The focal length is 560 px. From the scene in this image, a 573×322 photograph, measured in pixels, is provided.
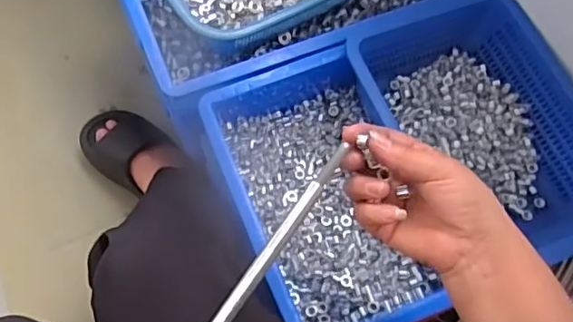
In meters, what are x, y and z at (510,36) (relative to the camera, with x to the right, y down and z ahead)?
(0.275, -0.155, 0.711)

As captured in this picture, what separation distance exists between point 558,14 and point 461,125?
7.55 inches

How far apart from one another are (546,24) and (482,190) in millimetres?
427

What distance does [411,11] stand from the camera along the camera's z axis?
673 mm

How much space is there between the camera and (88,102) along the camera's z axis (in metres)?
0.95

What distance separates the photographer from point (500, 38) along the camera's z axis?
2.386ft

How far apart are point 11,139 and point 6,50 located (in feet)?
0.56

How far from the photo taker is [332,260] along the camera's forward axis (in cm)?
65.5

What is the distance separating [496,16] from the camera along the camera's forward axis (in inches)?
28.43

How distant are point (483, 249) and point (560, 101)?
35.1cm

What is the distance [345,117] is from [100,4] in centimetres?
57.6

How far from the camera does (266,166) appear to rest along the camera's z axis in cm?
69.1

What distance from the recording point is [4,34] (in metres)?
0.97

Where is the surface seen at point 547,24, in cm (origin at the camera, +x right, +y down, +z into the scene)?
(33.0, -17.7, 73.8)

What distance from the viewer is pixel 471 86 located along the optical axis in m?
0.72

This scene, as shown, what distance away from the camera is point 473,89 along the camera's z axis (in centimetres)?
72.4

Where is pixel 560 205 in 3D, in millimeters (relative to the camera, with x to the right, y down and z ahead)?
(326, 51, 707)
